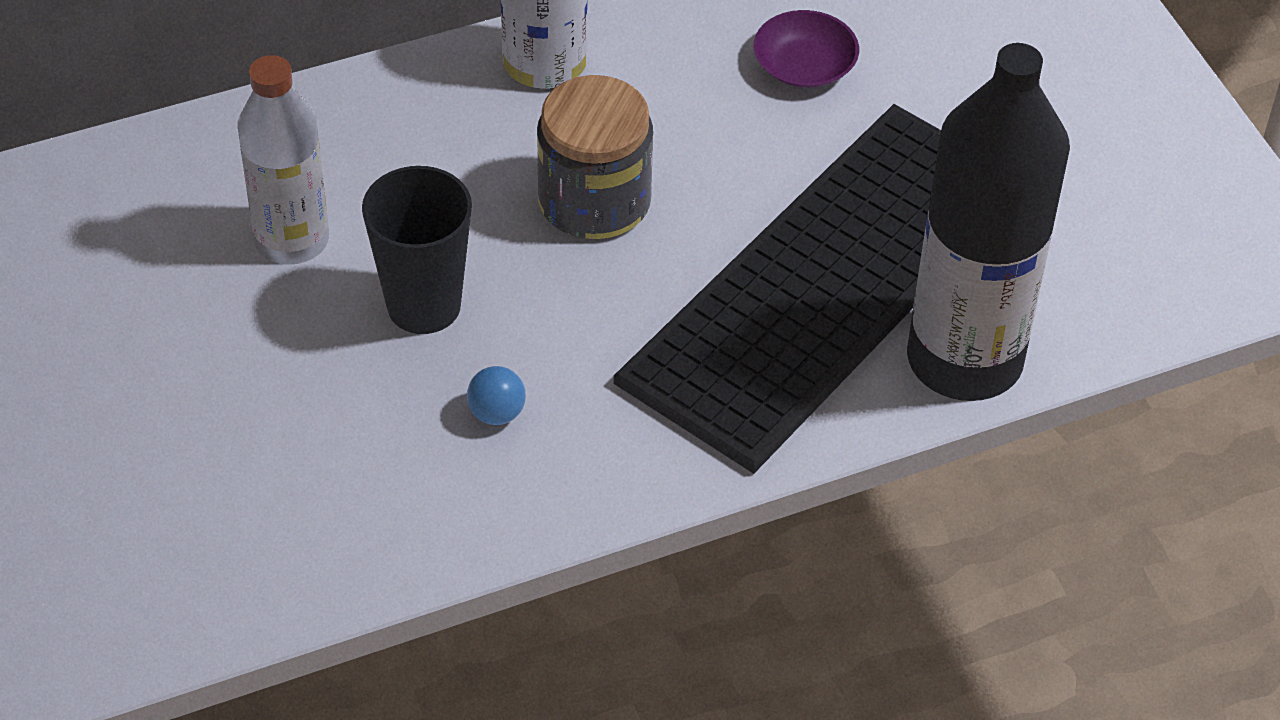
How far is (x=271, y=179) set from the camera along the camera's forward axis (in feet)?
6.39

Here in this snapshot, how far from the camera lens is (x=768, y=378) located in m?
1.94

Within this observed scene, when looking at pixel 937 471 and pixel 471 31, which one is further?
pixel 937 471

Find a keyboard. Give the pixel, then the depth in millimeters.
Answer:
(797,300), 1993 millimeters

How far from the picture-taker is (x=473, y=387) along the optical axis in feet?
6.26

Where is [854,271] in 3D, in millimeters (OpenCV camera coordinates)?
(162, -67, 2007)

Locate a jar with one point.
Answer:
(594, 157)

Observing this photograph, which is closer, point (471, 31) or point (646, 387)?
point (646, 387)

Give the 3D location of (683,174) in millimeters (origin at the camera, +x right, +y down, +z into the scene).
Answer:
(34, -146, 2089)

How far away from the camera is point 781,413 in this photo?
192.3cm

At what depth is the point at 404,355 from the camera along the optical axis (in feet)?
6.47

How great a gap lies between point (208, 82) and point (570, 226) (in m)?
0.48

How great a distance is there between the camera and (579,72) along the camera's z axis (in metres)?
2.14

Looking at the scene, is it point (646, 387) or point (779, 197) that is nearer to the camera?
point (646, 387)

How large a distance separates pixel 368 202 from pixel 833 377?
1.191 ft

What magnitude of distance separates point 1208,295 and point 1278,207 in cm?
11.3

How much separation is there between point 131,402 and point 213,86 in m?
0.50

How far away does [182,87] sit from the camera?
2.34 meters

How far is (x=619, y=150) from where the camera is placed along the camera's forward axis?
1971 millimetres
